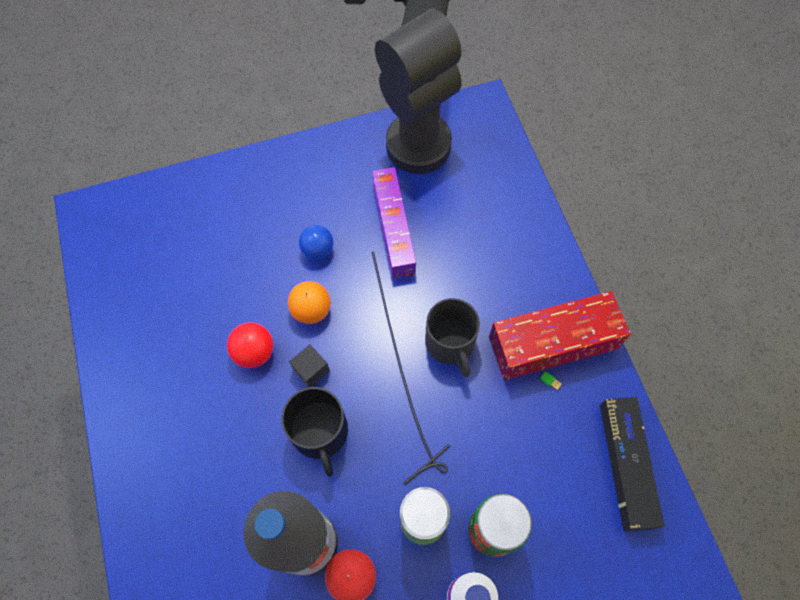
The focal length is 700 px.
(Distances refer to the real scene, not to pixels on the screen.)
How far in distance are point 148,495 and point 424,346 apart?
47.9 cm

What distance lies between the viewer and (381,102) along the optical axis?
229.1 cm

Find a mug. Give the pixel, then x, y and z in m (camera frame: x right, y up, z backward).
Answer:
(452, 331), at (0.086, -0.051, -1.138)

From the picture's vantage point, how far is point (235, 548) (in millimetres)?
1015

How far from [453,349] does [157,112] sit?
1663 millimetres

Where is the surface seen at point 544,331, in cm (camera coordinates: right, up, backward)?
(22.2, -4.8, -106.7)

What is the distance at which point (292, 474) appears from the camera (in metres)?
1.055

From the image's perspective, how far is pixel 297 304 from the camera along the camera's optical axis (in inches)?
43.30

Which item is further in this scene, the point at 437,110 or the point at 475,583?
the point at 437,110

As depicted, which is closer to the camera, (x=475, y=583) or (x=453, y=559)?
(x=475, y=583)

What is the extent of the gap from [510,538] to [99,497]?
0.612 meters

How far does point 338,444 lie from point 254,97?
159.4cm

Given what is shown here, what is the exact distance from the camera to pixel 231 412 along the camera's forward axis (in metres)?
1.093

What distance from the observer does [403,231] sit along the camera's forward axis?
1.162m

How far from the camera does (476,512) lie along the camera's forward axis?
921mm

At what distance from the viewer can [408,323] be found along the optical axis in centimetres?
114.8

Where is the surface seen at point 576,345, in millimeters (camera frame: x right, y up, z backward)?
(268, -69, -1058)

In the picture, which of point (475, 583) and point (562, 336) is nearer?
point (475, 583)
